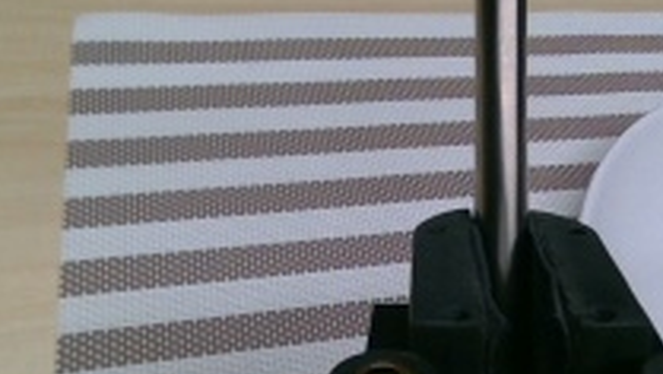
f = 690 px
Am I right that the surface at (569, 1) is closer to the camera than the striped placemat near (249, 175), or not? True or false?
false
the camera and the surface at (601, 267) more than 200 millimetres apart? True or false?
false
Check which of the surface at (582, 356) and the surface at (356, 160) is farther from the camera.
the surface at (356, 160)
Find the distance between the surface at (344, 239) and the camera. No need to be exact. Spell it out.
two hundred fourteen millimetres
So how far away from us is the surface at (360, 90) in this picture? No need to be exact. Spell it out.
two hundred fifty-five millimetres
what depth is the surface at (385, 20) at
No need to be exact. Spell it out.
two hundred eighty millimetres
